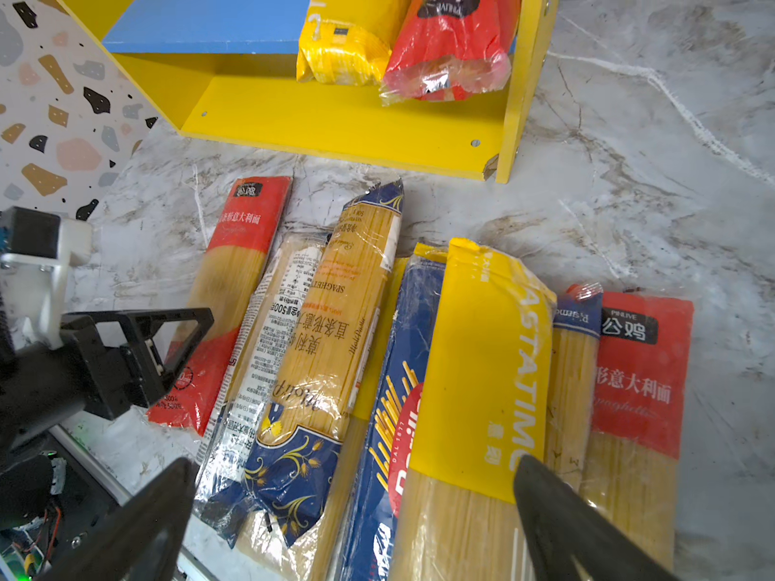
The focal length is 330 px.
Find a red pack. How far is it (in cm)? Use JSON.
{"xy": [644, 323], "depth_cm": 23.4}
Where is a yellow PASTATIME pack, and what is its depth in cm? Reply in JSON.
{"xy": [483, 404], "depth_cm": 20.3}
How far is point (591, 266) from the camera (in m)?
0.291
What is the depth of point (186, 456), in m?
0.334
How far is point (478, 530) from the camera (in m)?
0.181
